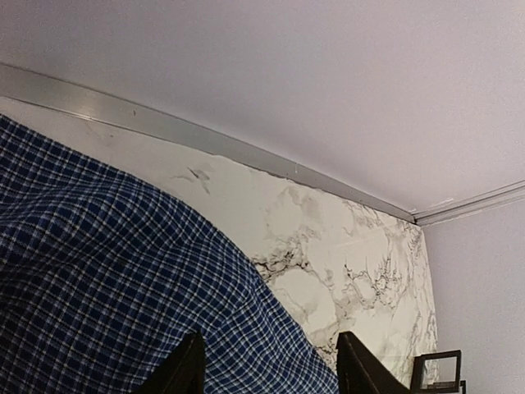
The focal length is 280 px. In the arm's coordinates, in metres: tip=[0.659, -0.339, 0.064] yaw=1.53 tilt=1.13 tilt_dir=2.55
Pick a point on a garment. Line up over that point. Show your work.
Garment: pixel (113, 270)
Where the gripper would land: (199, 340)
Offset right in the picture ≈ -0.046 m
Offset up in the picture ≈ 0.026 m
Picture right, in the arm's axes = (cos(yaw), sin(yaw)) = (cos(1.53), sin(1.53)) = (0.041, 0.999)
Picture up, in the arm's axes = (-sin(yaw), cos(yaw)) = (-0.999, 0.041)
Move = offset right * picture right + offset up * picture up = -0.046 * (0.041, 0.999) + 0.026 * (-0.999, 0.041) = (-0.028, -0.045) m
Goal = tip + move = (0.659, -0.339) + (-0.028, -0.045) = (0.631, -0.384) m
Length of the move = sqrt((-0.028)^2 + (-0.045)^2) = 0.053 m
Lined up before the move (within 0.02 m)? 0.053 >= 0.02, so no
